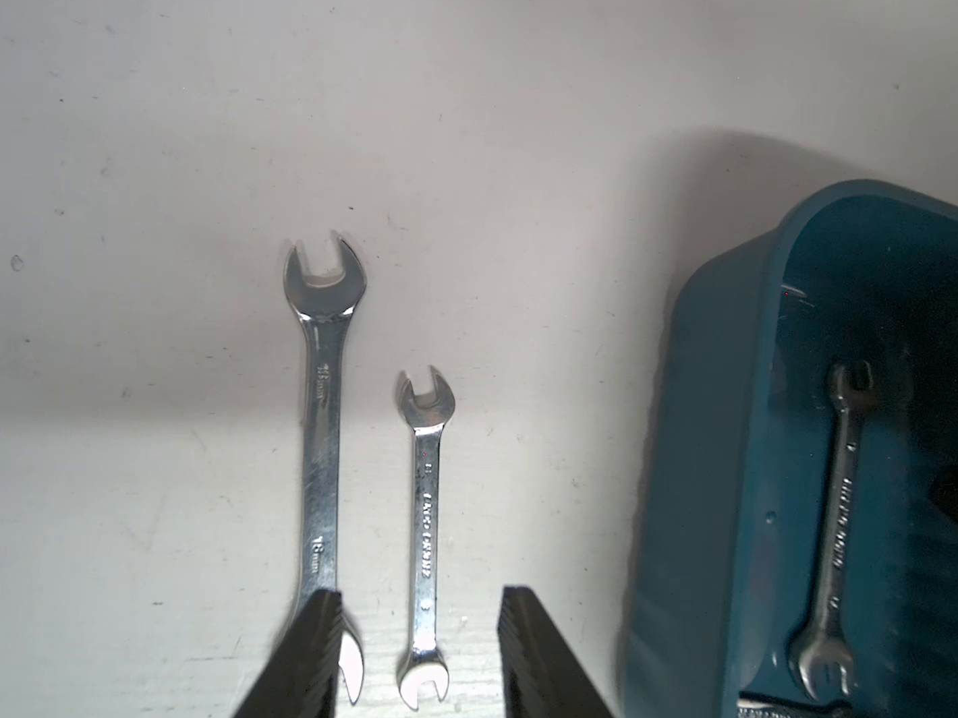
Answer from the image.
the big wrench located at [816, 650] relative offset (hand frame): 0.182 metres right; 0.124 metres down; 0.066 metres forward
